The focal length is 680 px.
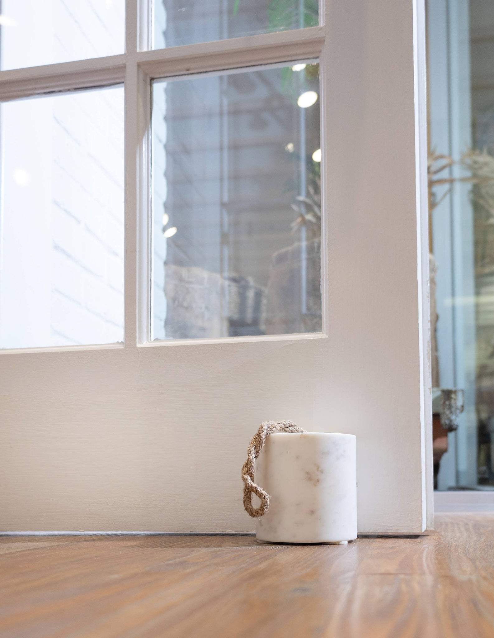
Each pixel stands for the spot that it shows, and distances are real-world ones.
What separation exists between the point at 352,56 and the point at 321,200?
22cm

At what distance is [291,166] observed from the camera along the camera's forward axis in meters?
1.24

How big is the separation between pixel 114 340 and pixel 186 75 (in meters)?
0.45

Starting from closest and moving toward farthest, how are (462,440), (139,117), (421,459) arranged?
(421,459)
(139,117)
(462,440)

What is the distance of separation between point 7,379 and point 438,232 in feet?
7.90

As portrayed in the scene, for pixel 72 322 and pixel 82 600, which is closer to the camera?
pixel 82 600

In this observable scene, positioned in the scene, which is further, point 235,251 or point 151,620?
point 235,251

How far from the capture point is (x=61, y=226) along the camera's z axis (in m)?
1.20

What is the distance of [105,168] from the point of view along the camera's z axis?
3.82ft

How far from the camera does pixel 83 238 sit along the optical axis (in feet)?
3.89

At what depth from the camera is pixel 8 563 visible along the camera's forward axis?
67cm

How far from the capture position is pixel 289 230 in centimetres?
119

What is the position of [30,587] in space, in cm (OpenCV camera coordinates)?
(-17, 21, 53)

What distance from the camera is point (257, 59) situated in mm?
1082

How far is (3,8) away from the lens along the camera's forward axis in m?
1.26

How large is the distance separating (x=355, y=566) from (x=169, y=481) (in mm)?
425

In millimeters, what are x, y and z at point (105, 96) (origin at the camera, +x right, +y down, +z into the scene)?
(-238, -375, 1151)

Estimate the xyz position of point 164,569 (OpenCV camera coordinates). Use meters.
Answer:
(-0.07, 0.23, 0.62)

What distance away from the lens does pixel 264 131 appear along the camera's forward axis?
1.26 metres

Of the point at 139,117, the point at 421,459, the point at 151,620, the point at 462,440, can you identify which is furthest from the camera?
the point at 462,440

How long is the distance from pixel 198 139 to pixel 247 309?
319 mm

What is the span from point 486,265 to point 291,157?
2069mm
